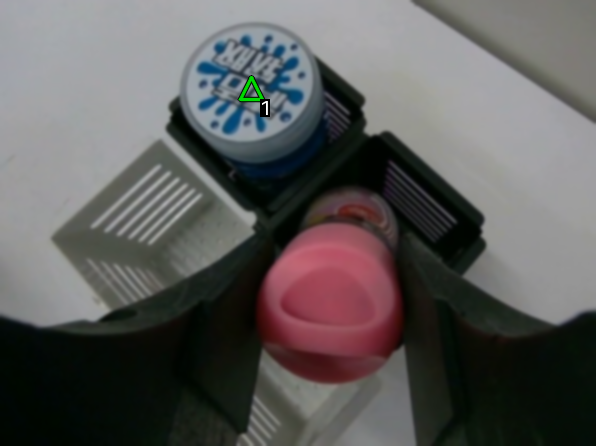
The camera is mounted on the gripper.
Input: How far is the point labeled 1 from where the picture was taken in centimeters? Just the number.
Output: 18.8
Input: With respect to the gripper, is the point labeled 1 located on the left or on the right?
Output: left
